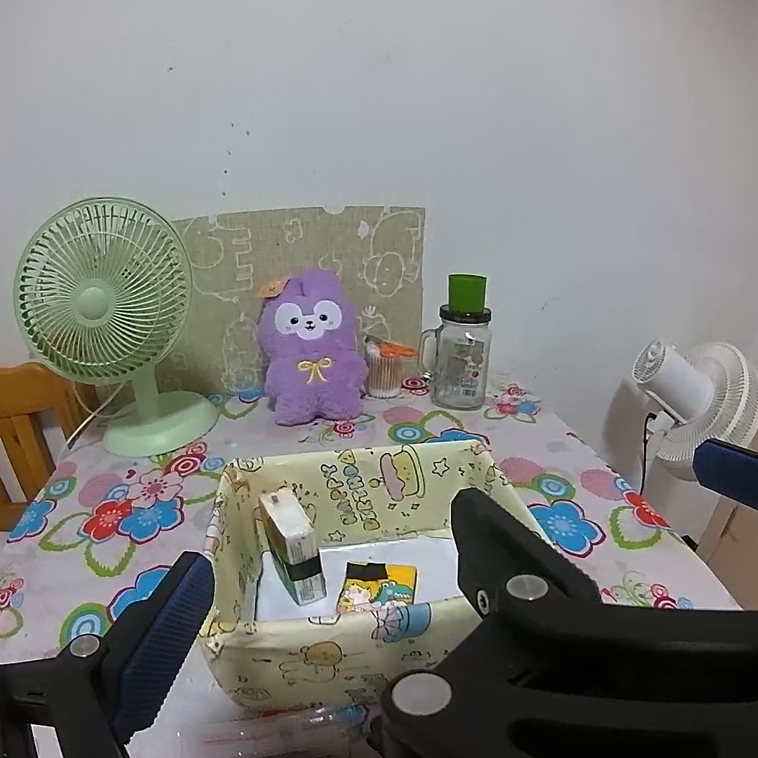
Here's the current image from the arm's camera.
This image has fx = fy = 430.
Operator: Relative to the photo, should the green desk fan located at (103,279) be pushed down or up so it arrives at the pale yellow fabric storage box located at (395,491)?
Robot: down
Operator: Can you tell me if the pale yellow fabric storage box located at (395,491) is right or left of the green desk fan located at (103,279) in this shot?
Robot: right
Operator: does moving the purple plush bunny located at (305,329) to the pale yellow fabric storage box located at (395,491) mean bringing it closer to the camera or farther from the camera?
Robot: closer
Operator: Compared with the pale yellow fabric storage box located at (395,491), which side is the white fan located at (710,393) on in the image, left or right?
Robot: right
